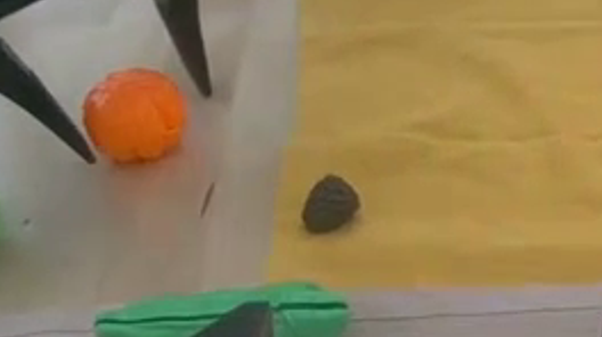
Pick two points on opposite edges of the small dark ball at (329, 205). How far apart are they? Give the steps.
Real size ≈ 2.8 cm
Endpoints: (307, 229), (350, 185)
Size in the image = √((350 − 307)² + (229 − 185)²) = 62 px
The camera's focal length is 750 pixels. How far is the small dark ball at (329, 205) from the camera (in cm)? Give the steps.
Distance from the camera = focal length × real size / size in the image = 750 × 2.8 / 62 = 33.9 cm
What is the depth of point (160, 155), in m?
0.391
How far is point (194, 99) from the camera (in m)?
0.429
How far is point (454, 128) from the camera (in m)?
0.395
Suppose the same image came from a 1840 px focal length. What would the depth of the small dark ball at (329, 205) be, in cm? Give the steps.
Distance from the camera = focal length × real size / size in the image = 1840 × 2.8 / 62 = 83.1 cm
